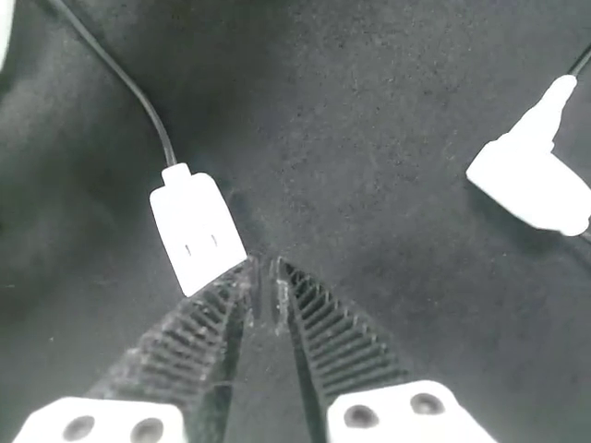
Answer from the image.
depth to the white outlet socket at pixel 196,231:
0.182m
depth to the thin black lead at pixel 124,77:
0.192m
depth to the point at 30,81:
0.190m
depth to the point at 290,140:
0.200m
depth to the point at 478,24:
0.199m
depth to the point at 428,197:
0.207m
